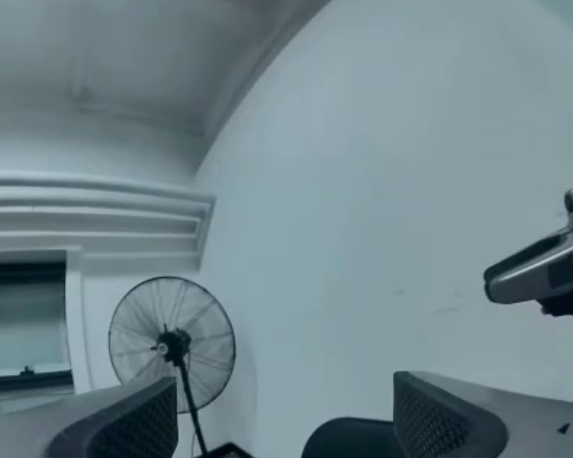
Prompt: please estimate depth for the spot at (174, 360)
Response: 101.8 centimetres

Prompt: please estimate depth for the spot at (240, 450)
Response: 115.5 centimetres

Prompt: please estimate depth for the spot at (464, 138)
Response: 52.4 centimetres

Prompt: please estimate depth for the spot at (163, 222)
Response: 178.1 centimetres

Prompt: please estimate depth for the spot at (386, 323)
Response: 62.2 centimetres

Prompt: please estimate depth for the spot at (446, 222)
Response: 54.6 centimetres

